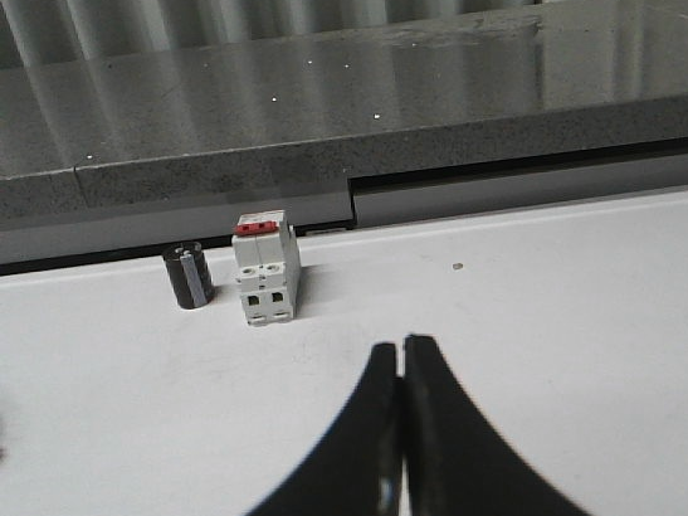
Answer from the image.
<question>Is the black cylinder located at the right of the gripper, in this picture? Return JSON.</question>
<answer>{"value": false}</answer>
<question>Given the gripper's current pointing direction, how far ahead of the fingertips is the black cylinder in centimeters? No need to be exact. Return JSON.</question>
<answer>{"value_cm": 33}</answer>
